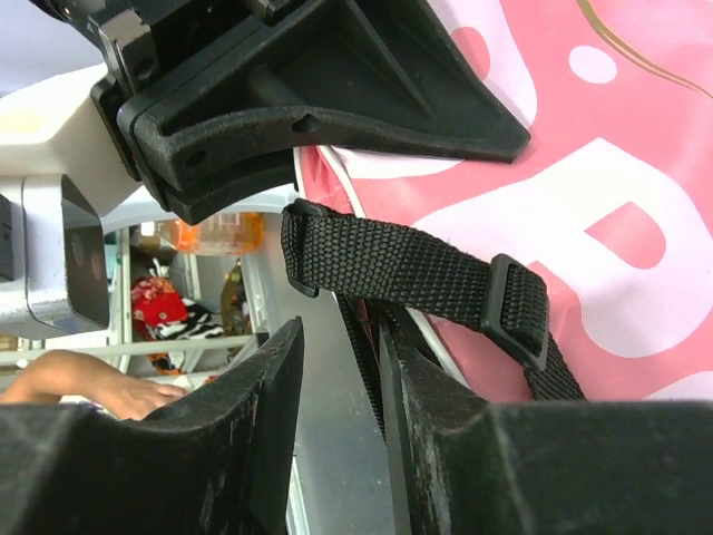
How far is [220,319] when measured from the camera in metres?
2.020

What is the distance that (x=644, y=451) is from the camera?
0.032 metres

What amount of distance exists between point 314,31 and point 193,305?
6.450 feet

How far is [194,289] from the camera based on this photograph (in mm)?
2012

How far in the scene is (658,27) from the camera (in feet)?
0.566

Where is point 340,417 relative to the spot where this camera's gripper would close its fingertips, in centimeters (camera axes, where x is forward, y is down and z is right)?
(43.1, 17.6, -1.9)

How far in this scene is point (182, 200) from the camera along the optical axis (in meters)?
0.142

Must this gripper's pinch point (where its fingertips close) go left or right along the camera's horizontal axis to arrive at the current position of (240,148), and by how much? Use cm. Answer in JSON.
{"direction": "left", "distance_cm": 2.9}

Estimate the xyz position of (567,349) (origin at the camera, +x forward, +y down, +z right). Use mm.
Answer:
(139, 25, 66)

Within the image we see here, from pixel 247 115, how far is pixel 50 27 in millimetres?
457

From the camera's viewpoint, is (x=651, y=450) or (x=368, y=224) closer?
(x=651, y=450)

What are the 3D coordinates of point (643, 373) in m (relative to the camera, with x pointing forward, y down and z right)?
(0.138, 0.033, 0.090)

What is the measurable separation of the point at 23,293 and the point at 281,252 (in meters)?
0.648

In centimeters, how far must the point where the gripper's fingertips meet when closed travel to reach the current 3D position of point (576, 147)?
10.9

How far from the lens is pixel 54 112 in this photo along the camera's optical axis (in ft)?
0.362

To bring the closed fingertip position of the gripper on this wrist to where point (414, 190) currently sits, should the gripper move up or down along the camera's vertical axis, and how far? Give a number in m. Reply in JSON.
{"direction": "up", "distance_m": 0.045}

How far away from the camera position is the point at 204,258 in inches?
85.46

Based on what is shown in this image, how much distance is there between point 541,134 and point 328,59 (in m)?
0.083

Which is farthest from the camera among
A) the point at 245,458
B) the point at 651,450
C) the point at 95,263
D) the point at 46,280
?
the point at 95,263

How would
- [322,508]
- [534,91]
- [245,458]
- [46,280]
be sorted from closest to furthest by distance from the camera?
[245,458]
[46,280]
[534,91]
[322,508]

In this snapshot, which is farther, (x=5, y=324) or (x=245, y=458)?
(x=5, y=324)

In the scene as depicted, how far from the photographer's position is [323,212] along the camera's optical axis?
12.3 cm

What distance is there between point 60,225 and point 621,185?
7.02 inches

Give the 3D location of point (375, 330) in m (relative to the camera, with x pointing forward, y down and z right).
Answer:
(0.136, 0.019, 0.005)

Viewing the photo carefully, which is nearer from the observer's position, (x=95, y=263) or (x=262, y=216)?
(x=95, y=263)

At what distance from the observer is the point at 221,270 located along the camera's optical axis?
85.46 inches
